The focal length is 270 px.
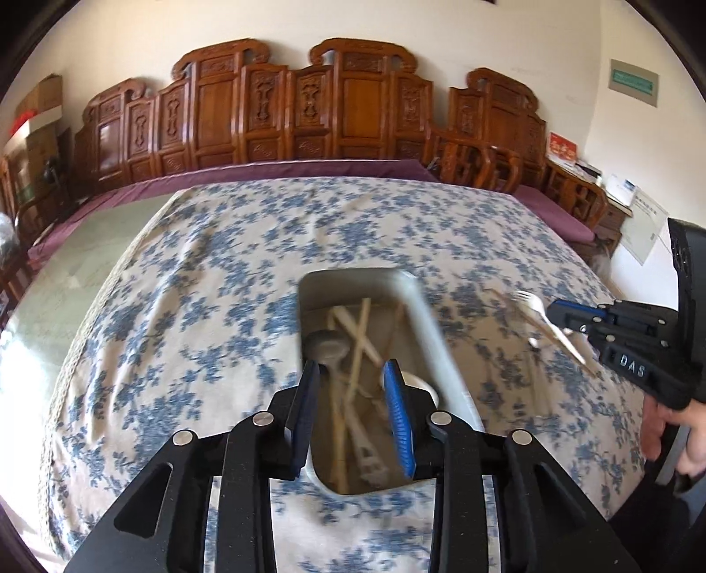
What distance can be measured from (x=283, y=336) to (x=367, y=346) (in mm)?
88

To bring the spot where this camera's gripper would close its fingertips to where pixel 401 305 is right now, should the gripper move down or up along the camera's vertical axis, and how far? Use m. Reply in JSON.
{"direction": "up", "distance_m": 0.028}

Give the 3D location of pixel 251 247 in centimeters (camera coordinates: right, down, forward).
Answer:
(-15.5, -8.1, 39.1)

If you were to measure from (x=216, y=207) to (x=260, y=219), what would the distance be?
129 mm

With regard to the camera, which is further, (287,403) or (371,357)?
(371,357)

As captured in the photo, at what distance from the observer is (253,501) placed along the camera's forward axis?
4.6 centimetres

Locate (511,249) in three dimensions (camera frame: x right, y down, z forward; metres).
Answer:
(0.308, -0.099, 0.457)

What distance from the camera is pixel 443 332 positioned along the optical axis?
0.297 m

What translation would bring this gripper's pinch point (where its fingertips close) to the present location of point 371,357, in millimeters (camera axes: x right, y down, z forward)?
(19, 21, 129)

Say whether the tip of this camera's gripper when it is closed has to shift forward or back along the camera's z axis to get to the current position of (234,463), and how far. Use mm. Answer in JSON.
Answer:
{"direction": "back", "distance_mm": 74}

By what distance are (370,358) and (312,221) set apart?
0.289 m

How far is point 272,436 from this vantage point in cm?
7.3

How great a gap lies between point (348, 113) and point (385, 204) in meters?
0.853

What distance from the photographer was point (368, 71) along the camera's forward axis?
3.080ft

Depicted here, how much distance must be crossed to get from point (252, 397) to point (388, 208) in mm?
436

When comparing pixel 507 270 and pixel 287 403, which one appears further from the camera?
pixel 507 270

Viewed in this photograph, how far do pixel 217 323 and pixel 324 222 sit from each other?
0.853 ft

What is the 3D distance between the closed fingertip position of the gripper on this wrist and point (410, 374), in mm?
126

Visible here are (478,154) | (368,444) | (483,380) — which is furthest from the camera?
(478,154)

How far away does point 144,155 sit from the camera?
949 mm

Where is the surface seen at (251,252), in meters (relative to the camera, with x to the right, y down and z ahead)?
(-0.150, -0.071, 0.380)

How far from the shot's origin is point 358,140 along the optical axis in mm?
1122

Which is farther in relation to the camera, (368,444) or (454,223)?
(454,223)

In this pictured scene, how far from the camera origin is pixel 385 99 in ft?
3.363

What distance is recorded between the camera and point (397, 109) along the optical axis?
1.053 metres

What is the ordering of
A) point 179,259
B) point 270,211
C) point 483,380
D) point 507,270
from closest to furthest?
point 483,380
point 179,259
point 507,270
point 270,211

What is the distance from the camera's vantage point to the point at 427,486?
0.577ft
